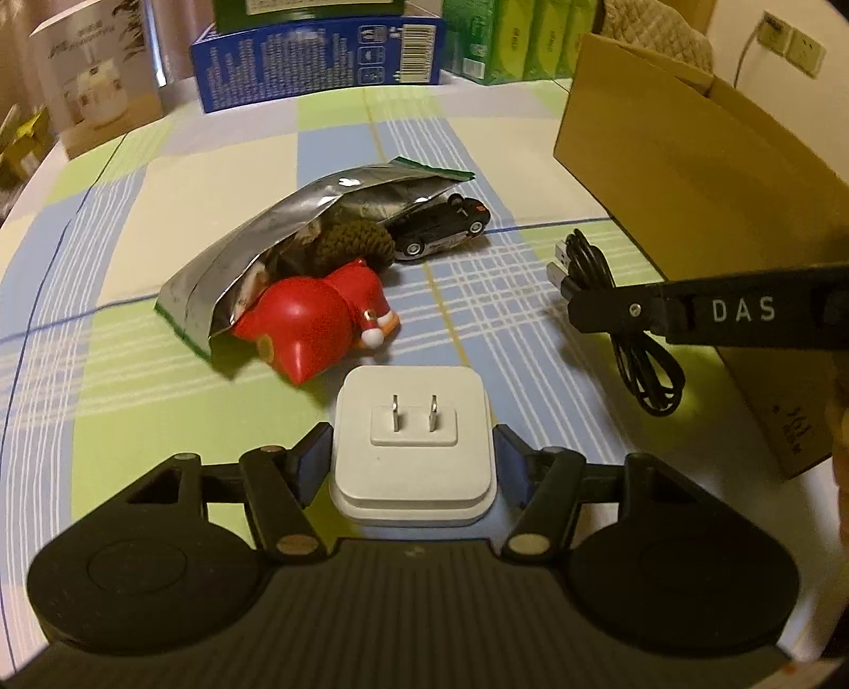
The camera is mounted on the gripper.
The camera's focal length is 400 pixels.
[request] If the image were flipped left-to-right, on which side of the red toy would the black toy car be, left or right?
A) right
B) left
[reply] B
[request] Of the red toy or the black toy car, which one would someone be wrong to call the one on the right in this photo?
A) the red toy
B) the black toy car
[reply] A
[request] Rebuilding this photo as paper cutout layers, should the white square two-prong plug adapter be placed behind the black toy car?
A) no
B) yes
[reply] A
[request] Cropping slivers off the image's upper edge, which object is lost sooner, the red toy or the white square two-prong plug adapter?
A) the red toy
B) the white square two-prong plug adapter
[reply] A
